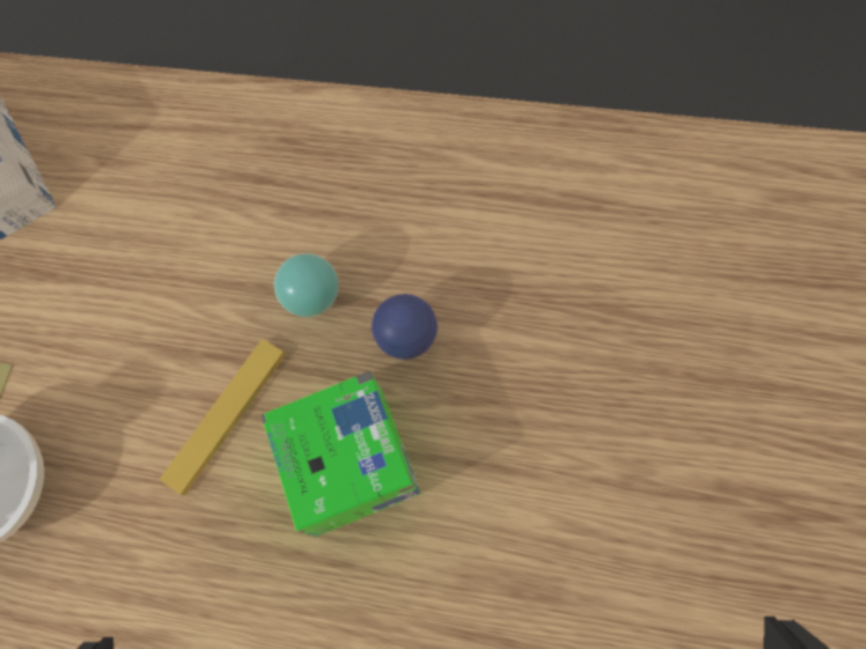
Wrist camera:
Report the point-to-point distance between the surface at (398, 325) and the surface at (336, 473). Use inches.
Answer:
3.6
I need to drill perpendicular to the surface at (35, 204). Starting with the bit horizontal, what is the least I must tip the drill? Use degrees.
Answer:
0
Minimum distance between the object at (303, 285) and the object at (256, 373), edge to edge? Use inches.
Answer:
0.9
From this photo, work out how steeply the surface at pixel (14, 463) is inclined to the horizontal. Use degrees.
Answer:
0
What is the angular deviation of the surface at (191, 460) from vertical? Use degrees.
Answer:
90
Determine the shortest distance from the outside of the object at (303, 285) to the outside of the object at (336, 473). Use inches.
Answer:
2.2
